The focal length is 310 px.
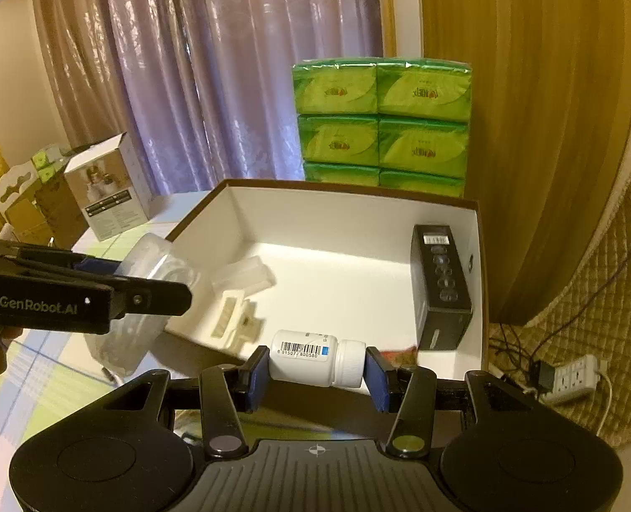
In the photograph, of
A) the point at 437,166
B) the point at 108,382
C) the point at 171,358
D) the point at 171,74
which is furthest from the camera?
the point at 171,74

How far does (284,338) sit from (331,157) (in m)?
0.398

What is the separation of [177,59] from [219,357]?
4.615 feet

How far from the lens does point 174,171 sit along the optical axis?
1.530m

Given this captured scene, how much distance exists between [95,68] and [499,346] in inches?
80.36

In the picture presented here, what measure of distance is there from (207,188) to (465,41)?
1.421 meters

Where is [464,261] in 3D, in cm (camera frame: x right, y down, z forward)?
(18.2, 0.4, 35.2)

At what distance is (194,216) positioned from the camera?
14.90 inches

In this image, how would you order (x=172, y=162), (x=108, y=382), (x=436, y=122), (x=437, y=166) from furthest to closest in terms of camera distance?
1. (x=172, y=162)
2. (x=437, y=166)
3. (x=436, y=122)
4. (x=108, y=382)

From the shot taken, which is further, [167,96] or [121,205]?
[167,96]

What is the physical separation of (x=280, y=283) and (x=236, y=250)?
10.5 cm

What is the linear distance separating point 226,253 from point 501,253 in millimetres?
601

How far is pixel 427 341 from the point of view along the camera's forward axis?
11.88 inches

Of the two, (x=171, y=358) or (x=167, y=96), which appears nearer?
(x=171, y=358)

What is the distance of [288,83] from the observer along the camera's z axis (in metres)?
1.207

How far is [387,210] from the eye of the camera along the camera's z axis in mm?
367

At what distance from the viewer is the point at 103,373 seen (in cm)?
33.2

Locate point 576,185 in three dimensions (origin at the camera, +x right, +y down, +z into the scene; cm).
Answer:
(56.6, -16.9, 49.2)

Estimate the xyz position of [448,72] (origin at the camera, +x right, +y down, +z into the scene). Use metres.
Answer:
(0.173, -0.246, 0.334)

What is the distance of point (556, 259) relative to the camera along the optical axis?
626 mm

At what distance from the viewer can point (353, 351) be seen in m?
0.130

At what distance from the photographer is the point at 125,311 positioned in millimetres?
120
